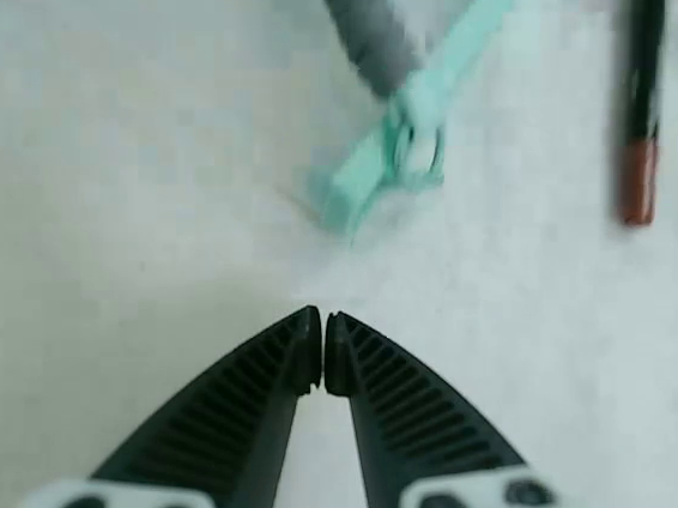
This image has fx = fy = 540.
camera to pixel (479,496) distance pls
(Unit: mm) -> It's roughly 74 mm from the lens.
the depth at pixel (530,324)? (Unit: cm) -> It's about 16 cm away.
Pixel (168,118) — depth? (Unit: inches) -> 7 in.
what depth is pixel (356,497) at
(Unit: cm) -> Around 15 cm.
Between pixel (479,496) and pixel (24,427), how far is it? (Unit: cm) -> That's roughly 13 cm.
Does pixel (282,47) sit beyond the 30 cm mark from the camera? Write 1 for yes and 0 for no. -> 0
